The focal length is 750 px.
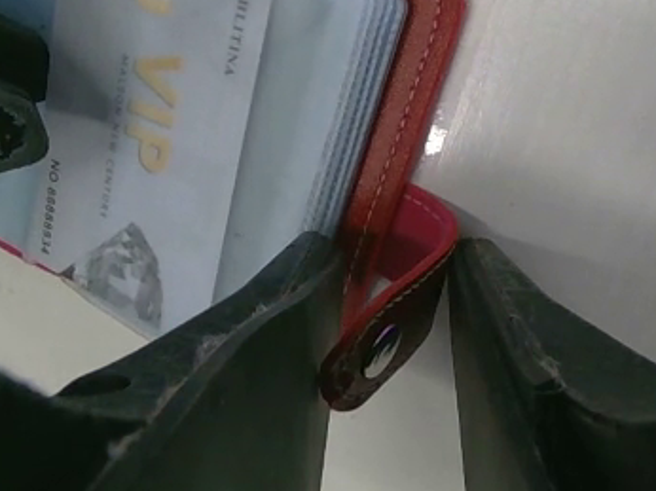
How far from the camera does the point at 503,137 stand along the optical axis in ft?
0.462

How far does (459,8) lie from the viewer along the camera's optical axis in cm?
13.5

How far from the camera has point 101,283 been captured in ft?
0.612

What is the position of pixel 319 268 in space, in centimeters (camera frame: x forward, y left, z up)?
(12.5, 0.1, -0.3)

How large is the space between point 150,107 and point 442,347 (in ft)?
0.267

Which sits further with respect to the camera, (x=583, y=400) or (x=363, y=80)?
(x=363, y=80)

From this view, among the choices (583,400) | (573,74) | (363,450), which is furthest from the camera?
(363,450)

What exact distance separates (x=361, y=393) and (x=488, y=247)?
35 mm

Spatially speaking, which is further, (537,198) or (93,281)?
(93,281)

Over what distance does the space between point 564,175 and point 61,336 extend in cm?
14.2

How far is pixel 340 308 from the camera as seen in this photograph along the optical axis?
15.2 centimetres

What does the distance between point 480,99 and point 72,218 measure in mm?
102

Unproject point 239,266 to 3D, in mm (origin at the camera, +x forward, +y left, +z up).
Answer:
(166, 19, -4)

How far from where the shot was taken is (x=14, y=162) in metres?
0.154

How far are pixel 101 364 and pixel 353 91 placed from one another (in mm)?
111

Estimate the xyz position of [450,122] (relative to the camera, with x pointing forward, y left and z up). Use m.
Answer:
(0.144, -0.024, 0.024)

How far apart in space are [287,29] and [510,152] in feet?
0.163

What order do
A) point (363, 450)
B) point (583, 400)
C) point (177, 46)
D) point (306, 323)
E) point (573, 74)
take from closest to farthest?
point (583, 400) → point (306, 323) → point (573, 74) → point (177, 46) → point (363, 450)

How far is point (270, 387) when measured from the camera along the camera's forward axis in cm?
8.3

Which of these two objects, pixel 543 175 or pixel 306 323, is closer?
pixel 306 323

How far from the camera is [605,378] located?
0.249 ft

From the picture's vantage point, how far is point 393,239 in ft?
0.502

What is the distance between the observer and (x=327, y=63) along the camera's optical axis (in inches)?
5.56
